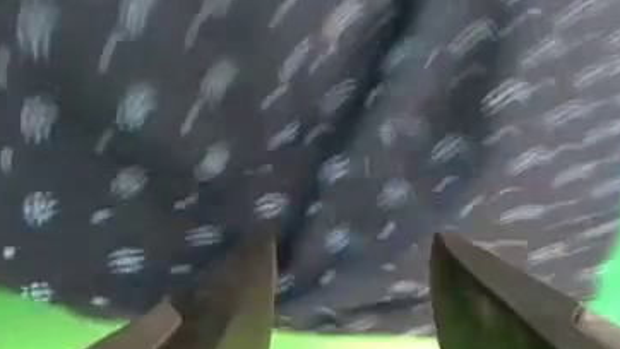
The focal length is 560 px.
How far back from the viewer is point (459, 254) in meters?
0.09

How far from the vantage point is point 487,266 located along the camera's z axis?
3.47 inches

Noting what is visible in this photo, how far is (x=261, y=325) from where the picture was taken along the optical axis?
0.292 ft

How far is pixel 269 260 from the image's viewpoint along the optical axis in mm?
95

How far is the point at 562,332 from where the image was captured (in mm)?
67

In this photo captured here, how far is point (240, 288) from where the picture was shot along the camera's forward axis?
78 mm

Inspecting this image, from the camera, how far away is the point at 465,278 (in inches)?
3.39

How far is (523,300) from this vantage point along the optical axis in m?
0.08

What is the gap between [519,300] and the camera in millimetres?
76
